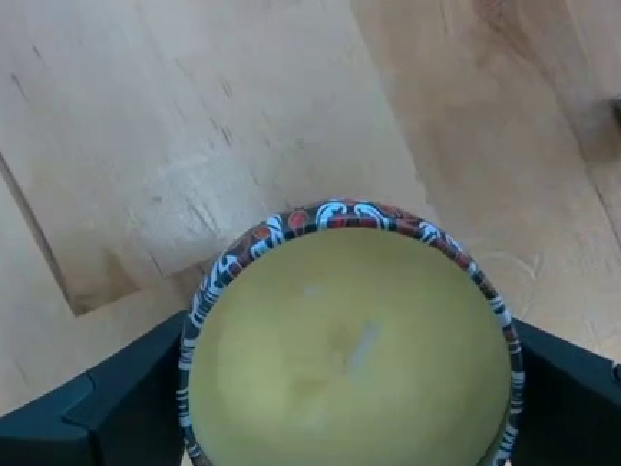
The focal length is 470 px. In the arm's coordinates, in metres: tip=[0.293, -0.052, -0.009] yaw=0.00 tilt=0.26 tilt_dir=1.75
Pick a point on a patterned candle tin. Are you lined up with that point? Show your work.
Patterned candle tin: at (350, 380)
Spot straight below the gripper: (347, 335)
Offset right in the image ≈ -0.001 m
Offset up in the image ≈ -0.003 m
Image right, in the arm's axes = (cos(yaw), sin(yaw)) = (cos(0.00), sin(0.00)) = (1.000, 0.000)
Image up, in the arm's axes = (-sin(yaw), cos(yaw)) = (0.000, 1.000)
Move = offset right × image right + offset up × image up = -0.001 × (1.000, 0.000) + (-0.003) × (0.000, 1.000) = (-0.001, -0.003) m
Goal = tip + move = (0.293, -0.052) + (-0.001, -0.003) = (0.292, -0.055) m
Distance to move = √((-0.001)² + (-0.003)²) = 0.003 m
Lined up (within 0.02 m)? 0.003 < 0.02, so yes
